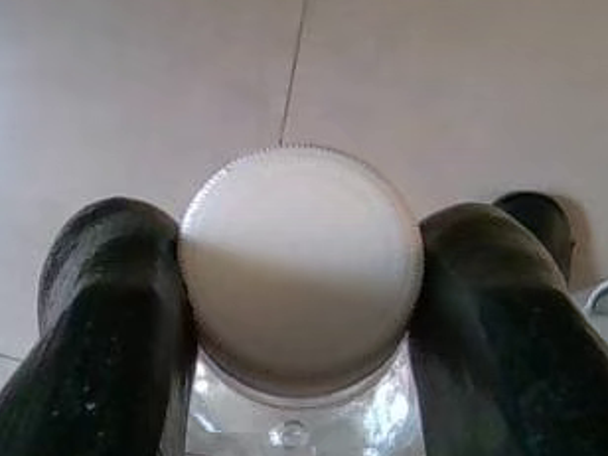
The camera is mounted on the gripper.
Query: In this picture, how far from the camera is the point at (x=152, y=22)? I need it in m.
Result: ~0.651 m.
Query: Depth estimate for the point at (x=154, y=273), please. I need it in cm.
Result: ~7.8 cm.
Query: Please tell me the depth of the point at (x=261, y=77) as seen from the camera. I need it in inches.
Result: ~25.3 in.
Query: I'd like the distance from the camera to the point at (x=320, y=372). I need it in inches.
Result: ~3.3 in.
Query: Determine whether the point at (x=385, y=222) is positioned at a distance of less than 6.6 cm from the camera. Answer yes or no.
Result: No.
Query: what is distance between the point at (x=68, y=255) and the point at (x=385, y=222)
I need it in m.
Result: ~0.035 m.
